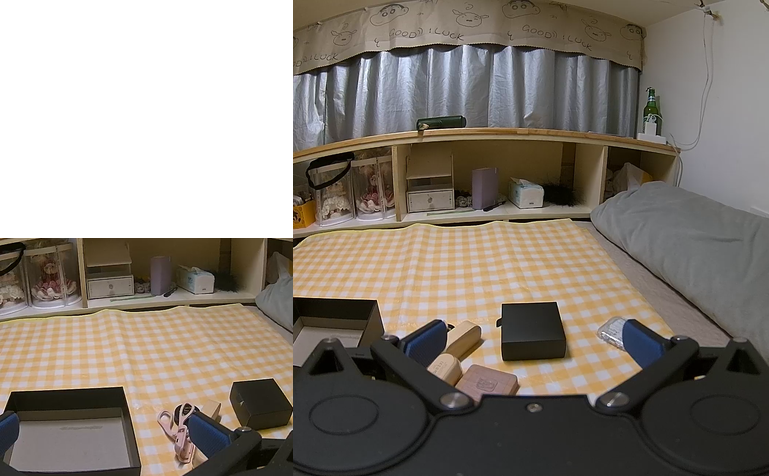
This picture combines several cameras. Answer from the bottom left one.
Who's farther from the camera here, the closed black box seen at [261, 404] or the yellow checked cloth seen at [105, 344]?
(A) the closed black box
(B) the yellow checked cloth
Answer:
(B)
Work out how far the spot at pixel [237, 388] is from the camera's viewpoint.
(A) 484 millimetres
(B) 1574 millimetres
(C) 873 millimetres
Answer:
(A)
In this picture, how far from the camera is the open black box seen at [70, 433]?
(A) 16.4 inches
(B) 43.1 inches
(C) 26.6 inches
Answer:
(A)
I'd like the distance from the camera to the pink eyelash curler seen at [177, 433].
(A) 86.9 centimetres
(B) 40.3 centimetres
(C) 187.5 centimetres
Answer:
(B)
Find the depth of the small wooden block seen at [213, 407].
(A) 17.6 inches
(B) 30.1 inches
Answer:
(A)
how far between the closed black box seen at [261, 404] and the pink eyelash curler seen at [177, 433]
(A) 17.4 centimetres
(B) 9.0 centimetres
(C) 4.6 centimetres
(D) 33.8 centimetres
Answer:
(A)
